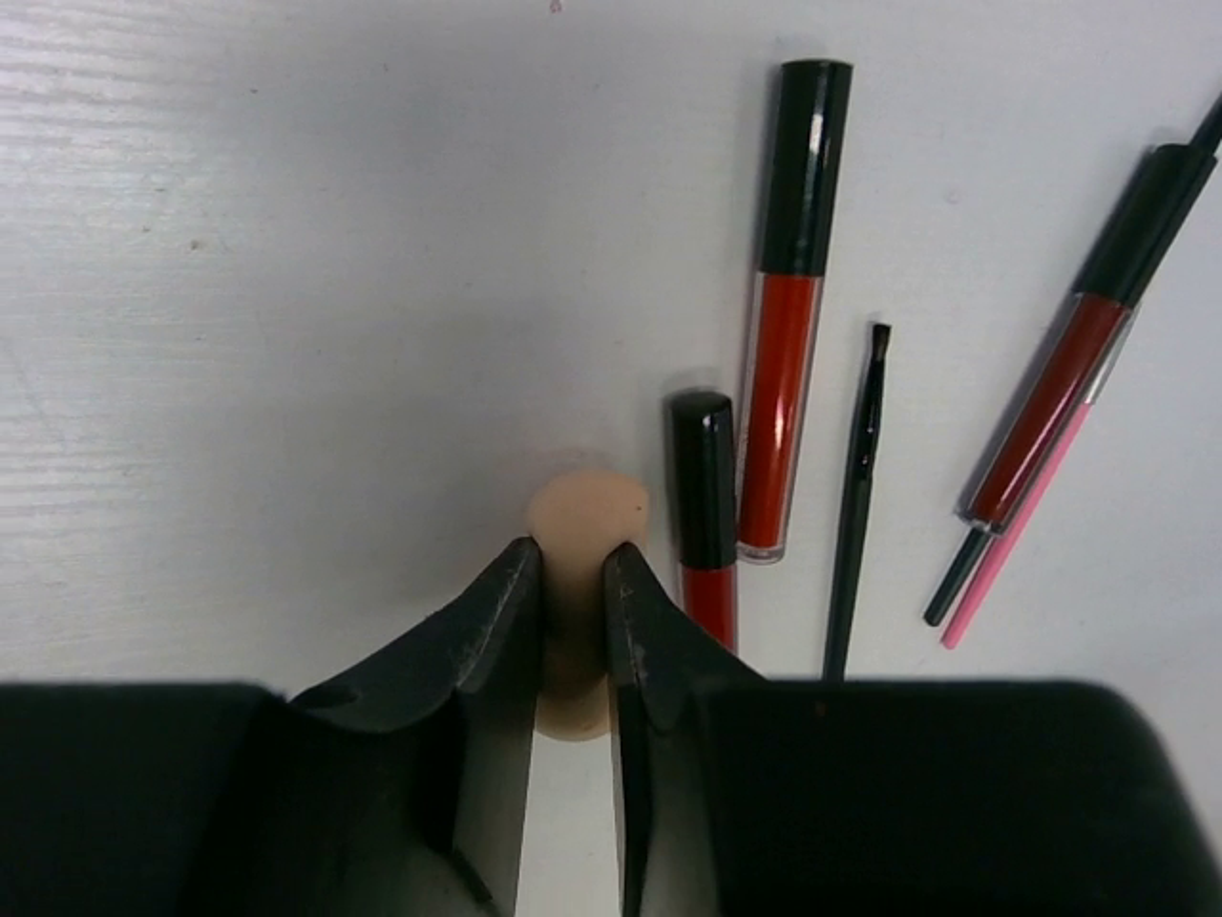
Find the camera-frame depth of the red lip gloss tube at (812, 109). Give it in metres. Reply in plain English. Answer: In this image, the depth of the red lip gloss tube at (812, 109) is roughly 0.131 metres.
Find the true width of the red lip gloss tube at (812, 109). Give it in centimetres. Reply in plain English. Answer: Measured across, the red lip gloss tube at (812, 109) comes to 1.3 centimetres.
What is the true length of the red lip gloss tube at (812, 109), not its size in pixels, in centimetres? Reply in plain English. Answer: Along its longest axis, the red lip gloss tube at (812, 109) measures 10.4 centimetres.
